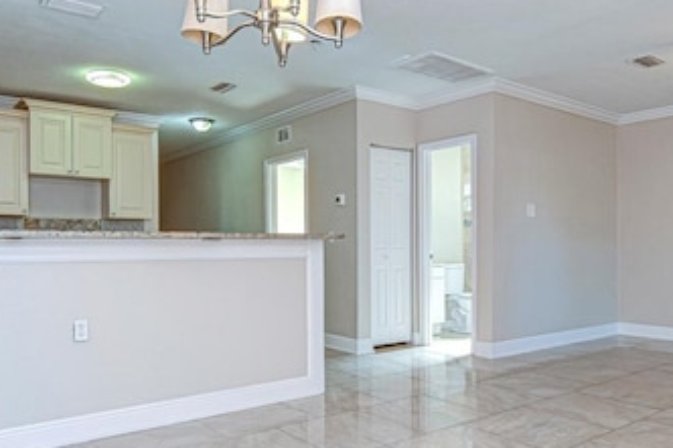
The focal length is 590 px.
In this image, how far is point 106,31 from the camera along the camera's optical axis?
4.11 meters

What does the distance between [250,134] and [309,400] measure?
415 centimetres

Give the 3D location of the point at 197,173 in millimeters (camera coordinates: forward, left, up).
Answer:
(8416, 2002, 718)

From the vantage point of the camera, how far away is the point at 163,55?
15.3ft

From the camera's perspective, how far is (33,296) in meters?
2.99

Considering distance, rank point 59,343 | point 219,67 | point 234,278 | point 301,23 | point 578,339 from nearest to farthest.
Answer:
point 301,23
point 59,343
point 234,278
point 219,67
point 578,339

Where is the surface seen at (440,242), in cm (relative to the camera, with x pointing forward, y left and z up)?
(834, -147, -27)

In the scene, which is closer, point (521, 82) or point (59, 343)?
point (59, 343)

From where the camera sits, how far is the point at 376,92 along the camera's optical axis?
577 cm

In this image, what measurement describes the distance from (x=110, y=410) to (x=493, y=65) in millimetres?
3922

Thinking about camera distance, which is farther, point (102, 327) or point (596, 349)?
point (596, 349)

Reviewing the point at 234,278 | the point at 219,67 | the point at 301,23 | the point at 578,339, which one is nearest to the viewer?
the point at 301,23

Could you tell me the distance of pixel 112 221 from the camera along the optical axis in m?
6.33

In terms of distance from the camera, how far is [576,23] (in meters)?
4.07

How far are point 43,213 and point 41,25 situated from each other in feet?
8.61

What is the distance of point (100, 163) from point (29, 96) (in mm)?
923

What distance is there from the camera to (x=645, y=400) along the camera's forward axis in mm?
3960

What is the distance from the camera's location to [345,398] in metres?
4.01

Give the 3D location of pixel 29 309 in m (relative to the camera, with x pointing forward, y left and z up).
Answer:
(2.98, 1.58, -0.44)

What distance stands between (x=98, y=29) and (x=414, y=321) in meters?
3.99

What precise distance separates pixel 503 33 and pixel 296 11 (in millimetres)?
2482

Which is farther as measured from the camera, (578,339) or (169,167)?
(169,167)

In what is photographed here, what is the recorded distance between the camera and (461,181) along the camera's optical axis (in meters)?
8.43
